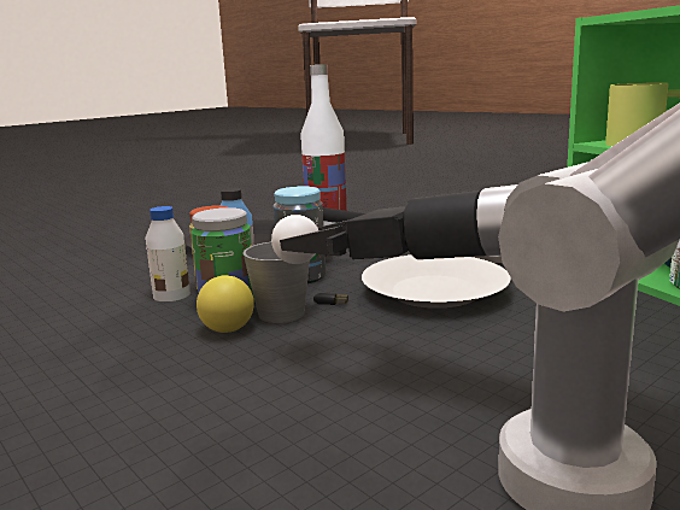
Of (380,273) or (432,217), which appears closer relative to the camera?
(432,217)

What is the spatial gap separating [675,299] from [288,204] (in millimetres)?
497

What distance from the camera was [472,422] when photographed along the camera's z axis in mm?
522

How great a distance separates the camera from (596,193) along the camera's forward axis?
34.8 centimetres

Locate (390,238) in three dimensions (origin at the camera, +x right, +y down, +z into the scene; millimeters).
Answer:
(44, -15, 541)

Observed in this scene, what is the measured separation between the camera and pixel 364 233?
0.55 metres

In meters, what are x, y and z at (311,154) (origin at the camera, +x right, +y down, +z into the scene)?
(-0.049, -0.173, 1.054)

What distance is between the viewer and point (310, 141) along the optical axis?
1048 millimetres

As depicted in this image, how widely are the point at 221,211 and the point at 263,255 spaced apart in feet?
0.26

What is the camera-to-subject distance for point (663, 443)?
48.6 centimetres

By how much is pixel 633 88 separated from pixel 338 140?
464mm

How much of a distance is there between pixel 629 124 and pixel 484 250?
16.09 inches

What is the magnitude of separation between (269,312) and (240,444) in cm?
24.9

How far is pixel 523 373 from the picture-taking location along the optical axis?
0.60 meters

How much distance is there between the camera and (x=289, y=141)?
8.642 ft

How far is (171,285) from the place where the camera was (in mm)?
821

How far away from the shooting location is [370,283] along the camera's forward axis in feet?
2.63

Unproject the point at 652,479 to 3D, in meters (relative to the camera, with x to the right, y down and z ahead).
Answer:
(0.202, 0.144, 0.403)

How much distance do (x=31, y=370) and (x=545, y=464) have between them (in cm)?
51.9
